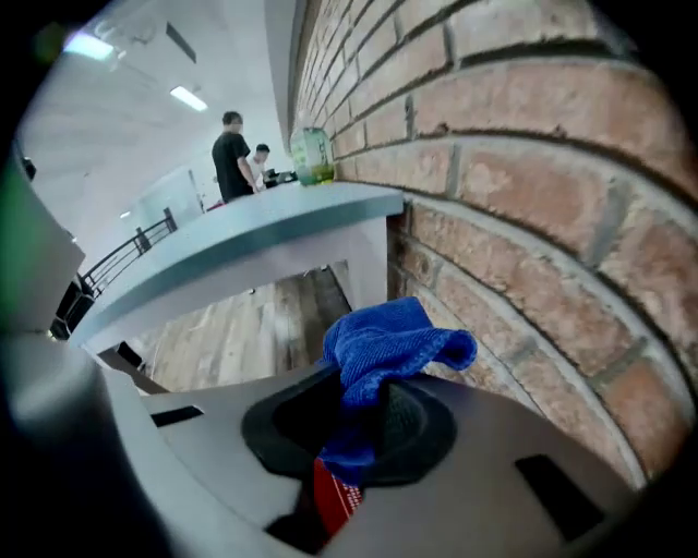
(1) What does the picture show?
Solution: A gripper holds a blue cloth beside a brick wall, with a counter and two people in the background.
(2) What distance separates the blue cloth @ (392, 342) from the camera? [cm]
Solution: 8.7 cm
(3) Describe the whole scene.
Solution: A wide-angle camera looks past a grey and black gripper towards a light-coloured counter in an indoor room. Rough red brickwork fills one side, and a blue cloth hangs at the gripper. Two people are in the background under bright ceiling lights.
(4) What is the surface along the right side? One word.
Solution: Wall
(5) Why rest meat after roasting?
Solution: To help it keep its juices.
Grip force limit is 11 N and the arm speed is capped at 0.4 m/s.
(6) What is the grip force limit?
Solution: 11 N
